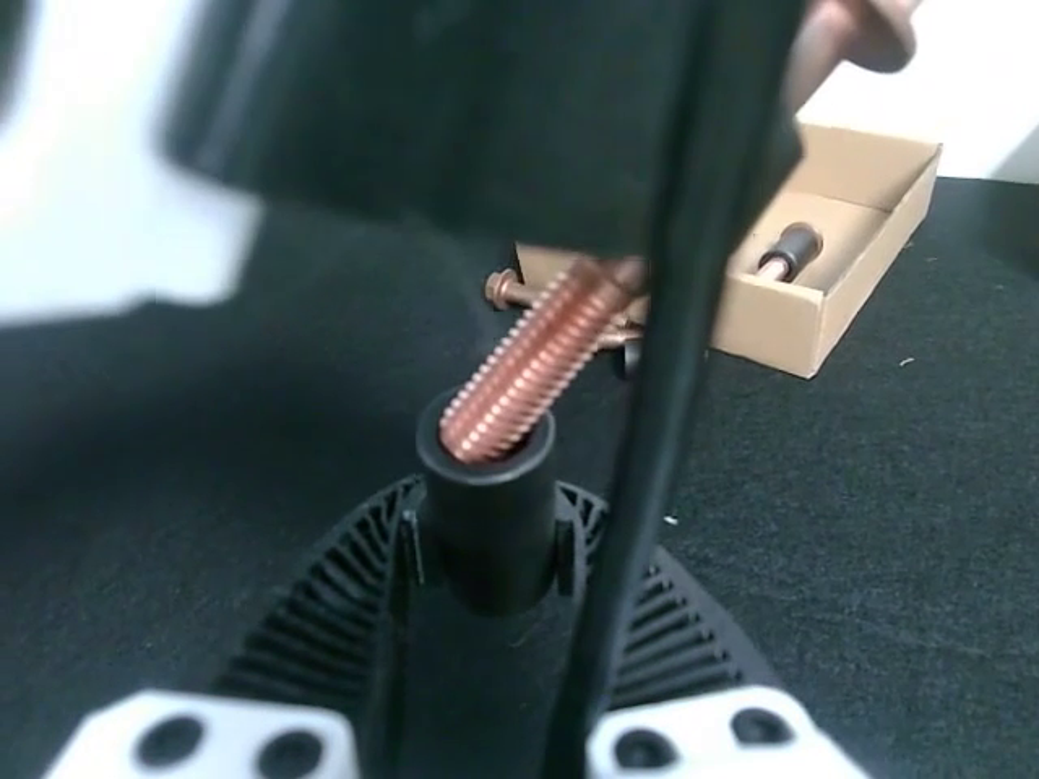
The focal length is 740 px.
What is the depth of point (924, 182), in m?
0.358
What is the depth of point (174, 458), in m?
0.306
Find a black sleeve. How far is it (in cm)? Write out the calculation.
Pixel: (484, 544)
Edges: (427, 502), (554, 502)
Apparent size = 554 − 427 = 127 px
Physical size ≈ 1.8 cm
Depth = focal length × physical size / apparent size = 740 × 1.8 / 127 = 10.5 cm
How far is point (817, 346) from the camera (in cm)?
29.0
